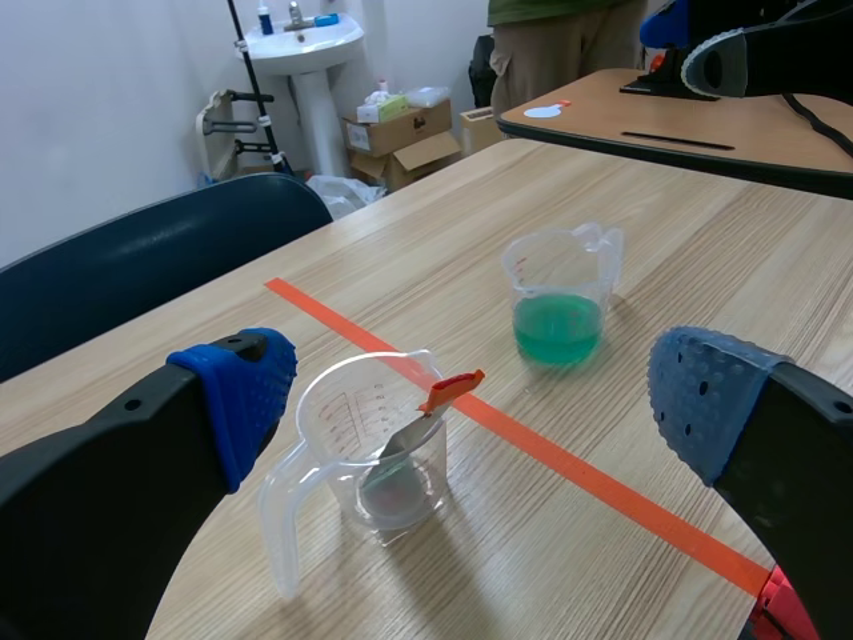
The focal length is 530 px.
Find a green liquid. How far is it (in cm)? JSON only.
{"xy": [557, 327], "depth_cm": 42.1}
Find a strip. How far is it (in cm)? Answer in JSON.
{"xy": [703, 547], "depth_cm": 31.0}
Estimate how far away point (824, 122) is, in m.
0.801
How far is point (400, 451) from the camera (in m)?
0.283
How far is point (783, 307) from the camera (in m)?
0.478
